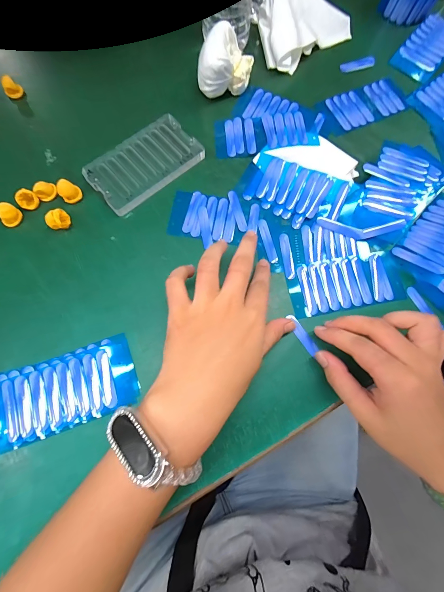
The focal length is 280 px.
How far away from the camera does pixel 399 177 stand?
0.304 m

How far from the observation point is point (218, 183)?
1.051 feet

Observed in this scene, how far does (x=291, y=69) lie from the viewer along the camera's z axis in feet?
1.211

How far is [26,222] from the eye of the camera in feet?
0.987

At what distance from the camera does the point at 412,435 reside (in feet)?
0.681

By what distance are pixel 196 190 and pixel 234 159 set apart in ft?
0.199

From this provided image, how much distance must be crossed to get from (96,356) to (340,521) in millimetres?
389

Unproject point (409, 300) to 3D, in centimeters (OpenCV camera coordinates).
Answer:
(19.3, 0.4, 29.1)

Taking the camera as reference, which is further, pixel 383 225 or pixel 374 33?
pixel 374 33

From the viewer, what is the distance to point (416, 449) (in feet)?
0.690

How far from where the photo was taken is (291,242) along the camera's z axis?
11.88 inches

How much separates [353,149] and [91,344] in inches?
14.42

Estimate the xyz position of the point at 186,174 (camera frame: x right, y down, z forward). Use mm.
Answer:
(-40, -138, 321)

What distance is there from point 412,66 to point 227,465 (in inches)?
20.91

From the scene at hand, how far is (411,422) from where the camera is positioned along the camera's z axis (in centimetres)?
20.5

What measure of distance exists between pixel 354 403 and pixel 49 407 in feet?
0.852

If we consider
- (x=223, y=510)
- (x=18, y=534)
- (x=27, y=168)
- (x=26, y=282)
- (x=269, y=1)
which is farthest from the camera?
(x=223, y=510)

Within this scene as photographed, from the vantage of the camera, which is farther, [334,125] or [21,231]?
[334,125]

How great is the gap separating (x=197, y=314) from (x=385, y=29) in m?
0.513

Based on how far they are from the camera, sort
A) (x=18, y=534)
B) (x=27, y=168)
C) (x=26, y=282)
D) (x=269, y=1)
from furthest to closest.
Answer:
(x=269, y=1)
(x=27, y=168)
(x=26, y=282)
(x=18, y=534)

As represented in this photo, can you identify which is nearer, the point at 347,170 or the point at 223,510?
the point at 347,170

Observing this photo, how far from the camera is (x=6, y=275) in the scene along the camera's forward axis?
28.4 cm

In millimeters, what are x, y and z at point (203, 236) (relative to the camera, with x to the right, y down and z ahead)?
(-20, -64, 300)
